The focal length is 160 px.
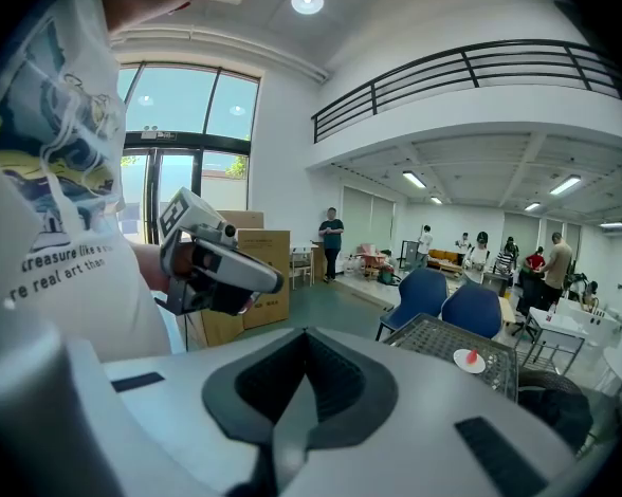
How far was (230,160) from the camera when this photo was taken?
2692 mm

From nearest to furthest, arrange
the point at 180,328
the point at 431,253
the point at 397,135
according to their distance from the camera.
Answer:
the point at 180,328 < the point at 397,135 < the point at 431,253

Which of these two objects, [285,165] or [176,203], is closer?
[176,203]

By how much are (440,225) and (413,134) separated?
5040 mm

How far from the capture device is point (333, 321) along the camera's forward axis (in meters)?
1.905

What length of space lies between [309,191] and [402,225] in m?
4.624

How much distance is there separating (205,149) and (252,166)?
3.141 ft

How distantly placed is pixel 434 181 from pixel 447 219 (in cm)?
227.8

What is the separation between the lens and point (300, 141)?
122.83 inches

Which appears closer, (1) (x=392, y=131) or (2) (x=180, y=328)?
(2) (x=180, y=328)

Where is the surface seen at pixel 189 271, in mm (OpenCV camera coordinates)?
(-157, 29, 177)

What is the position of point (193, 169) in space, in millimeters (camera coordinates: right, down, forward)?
(-2102, -1421, 2308)

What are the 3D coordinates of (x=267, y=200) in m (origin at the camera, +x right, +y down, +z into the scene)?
(-0.855, -0.943, 2.995)

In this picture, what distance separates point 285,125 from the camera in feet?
9.329

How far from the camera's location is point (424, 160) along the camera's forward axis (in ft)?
8.414

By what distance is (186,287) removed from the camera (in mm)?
172

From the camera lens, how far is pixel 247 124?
2.637m

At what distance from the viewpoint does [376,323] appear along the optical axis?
6.233 feet

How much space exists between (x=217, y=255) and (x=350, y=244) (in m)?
4.906

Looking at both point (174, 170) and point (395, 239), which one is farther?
point (395, 239)

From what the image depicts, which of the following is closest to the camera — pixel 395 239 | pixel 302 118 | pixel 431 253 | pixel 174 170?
pixel 174 170

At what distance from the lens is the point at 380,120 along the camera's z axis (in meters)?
1.801

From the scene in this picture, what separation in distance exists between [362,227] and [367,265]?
1.254 meters
